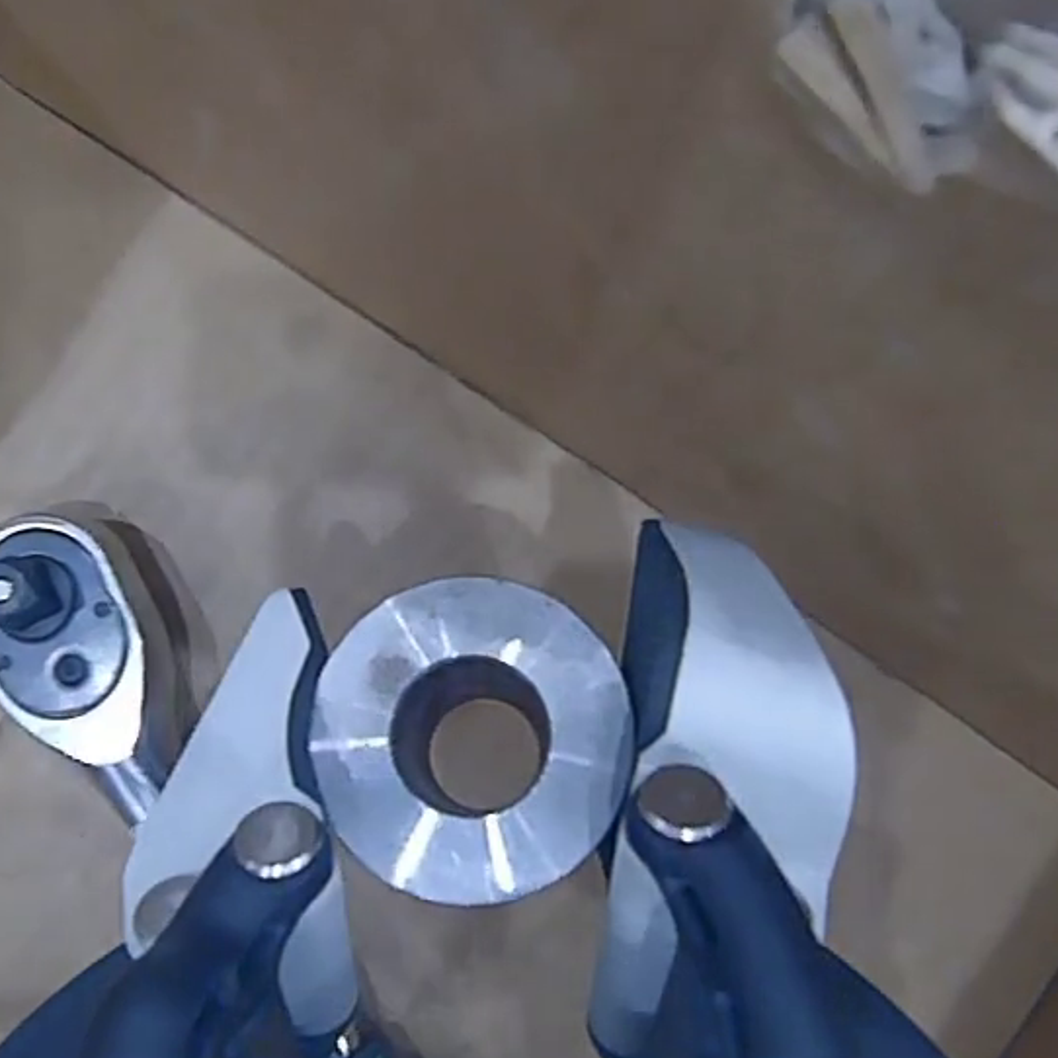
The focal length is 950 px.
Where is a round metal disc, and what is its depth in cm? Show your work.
Position in the image: (436, 645)
Opposite edges: (471, 578), (471, 904)
Size in pixels = 904 - 578 = 326 px
Actual size ≈ 3.6 cm
Depth = focal length · actual size / size in pixels = 950 · 3.6 / 326 = 10.5 cm
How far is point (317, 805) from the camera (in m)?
0.099
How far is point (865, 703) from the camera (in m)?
0.193
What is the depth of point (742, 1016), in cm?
7.2
